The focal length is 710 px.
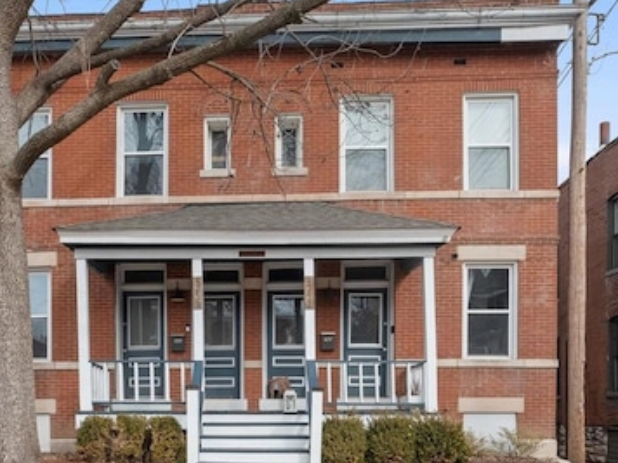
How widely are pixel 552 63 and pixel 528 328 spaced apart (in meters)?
4.59

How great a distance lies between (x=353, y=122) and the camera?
1260 centimetres

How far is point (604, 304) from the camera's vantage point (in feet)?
63.9

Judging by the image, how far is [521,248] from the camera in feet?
40.8

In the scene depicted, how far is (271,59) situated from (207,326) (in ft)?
15.9

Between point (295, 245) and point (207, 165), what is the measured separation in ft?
9.18

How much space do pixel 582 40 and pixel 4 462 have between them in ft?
33.8

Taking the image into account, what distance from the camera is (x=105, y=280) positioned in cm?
1228

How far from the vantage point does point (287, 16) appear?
26.4 feet

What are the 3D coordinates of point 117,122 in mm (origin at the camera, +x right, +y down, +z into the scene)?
(-3431, -1952, 12616)

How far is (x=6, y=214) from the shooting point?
822 centimetres

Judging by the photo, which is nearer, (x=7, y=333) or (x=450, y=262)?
(x=7, y=333)

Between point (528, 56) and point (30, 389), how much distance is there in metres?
9.74

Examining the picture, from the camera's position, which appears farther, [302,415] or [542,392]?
[542,392]

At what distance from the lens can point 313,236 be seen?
35.6 ft

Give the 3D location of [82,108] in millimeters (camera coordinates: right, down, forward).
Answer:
(-2638, -1434, 8196)

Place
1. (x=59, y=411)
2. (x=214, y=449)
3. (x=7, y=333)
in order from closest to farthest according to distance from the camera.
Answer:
(x=7, y=333) < (x=214, y=449) < (x=59, y=411)

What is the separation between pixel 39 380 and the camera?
39.6ft

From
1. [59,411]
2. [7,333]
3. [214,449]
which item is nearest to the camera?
[7,333]

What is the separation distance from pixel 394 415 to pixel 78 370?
5042 millimetres

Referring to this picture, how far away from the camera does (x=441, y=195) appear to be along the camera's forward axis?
1251cm

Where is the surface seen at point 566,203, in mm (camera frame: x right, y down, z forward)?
(7424, -786, 21375)

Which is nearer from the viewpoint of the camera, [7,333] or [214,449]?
[7,333]
